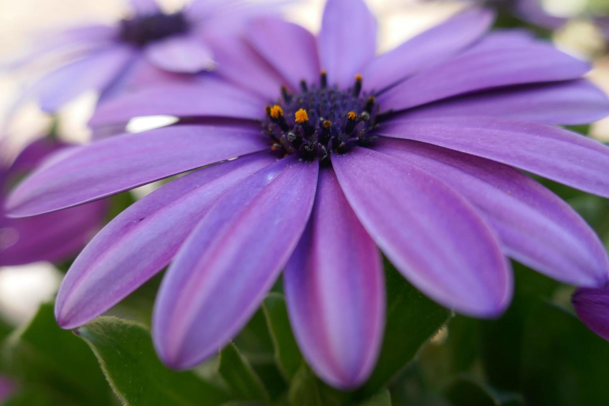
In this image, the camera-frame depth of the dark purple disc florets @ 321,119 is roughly 4in.
